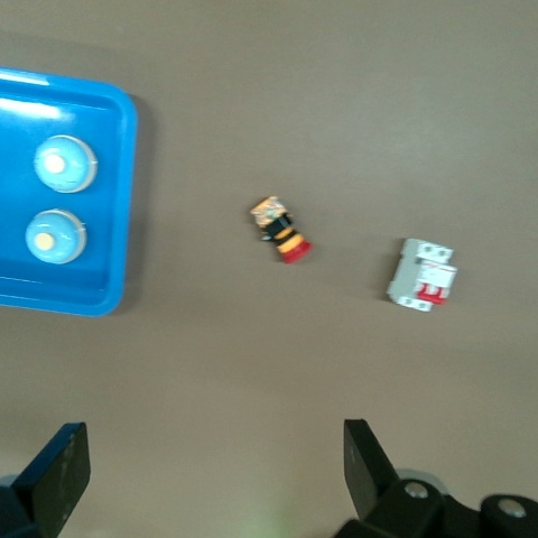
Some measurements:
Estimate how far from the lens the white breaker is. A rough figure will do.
The camera is 47 cm from the white breaker.
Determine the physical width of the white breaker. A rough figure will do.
6 cm wide.
